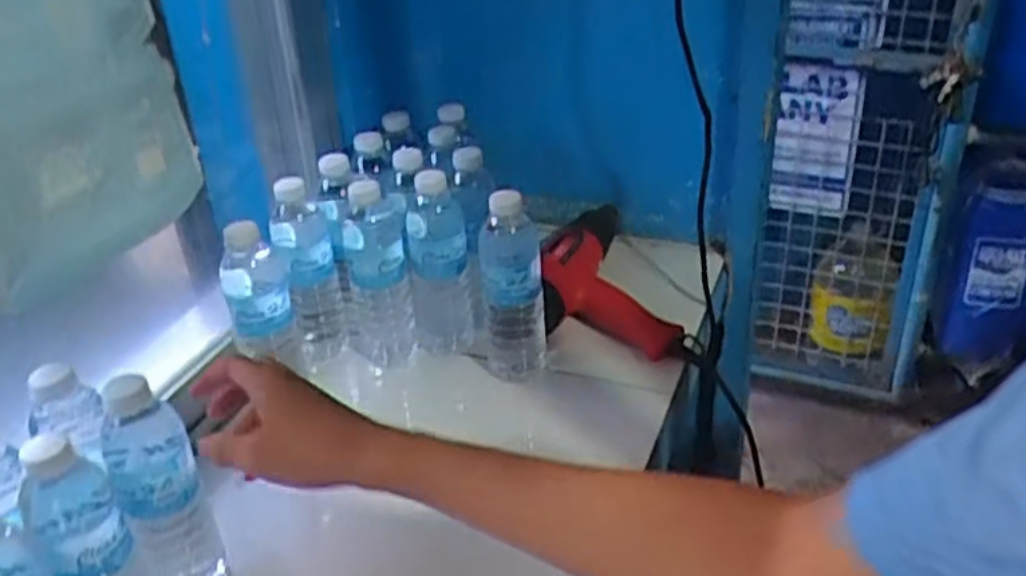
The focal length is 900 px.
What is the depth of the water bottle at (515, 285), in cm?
90.9
